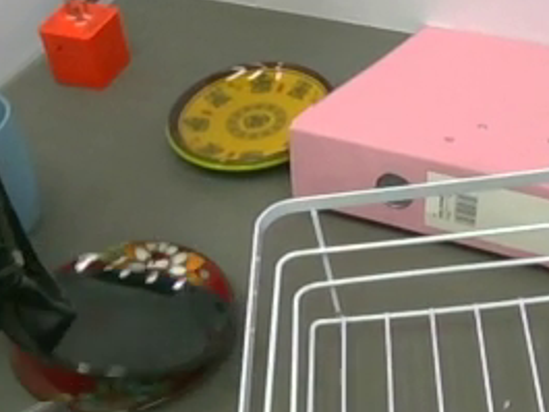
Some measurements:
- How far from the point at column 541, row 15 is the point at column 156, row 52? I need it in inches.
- Looks like 15.4in.
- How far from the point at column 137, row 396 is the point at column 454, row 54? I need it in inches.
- Looks like 17.0in.
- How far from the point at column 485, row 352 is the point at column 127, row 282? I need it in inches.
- Looks like 10.0in.
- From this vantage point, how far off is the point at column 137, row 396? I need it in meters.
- I'd estimate 0.523m.
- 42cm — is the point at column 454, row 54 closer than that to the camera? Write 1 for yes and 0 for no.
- 0
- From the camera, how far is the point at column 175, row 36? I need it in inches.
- It's roughly 35.7in from the lens.
